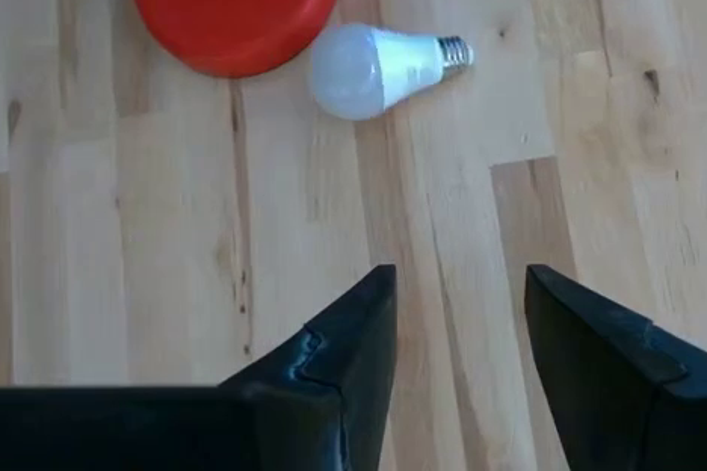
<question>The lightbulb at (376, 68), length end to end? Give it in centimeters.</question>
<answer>Approx. 9.2 centimeters.</answer>
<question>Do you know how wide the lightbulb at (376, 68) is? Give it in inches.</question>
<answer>Approx. 1.8 inches.</answer>
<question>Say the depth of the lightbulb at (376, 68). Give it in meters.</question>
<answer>Approx. 0.286 meters.</answer>
